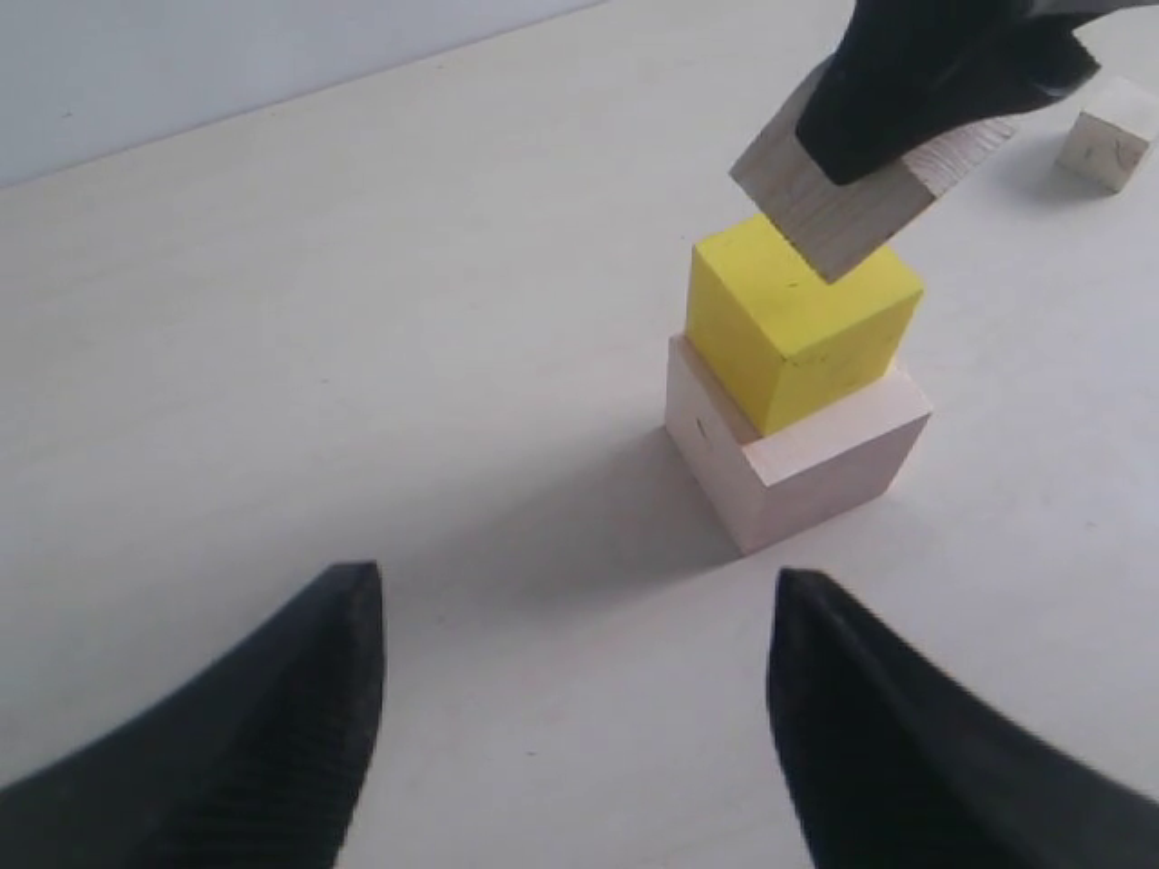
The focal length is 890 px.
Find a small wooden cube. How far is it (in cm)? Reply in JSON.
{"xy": [774, 487], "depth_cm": 35.5}
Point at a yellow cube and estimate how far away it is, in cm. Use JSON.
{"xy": [786, 339], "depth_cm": 31.1}
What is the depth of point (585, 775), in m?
0.369
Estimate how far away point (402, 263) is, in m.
0.523
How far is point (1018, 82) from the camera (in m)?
0.209
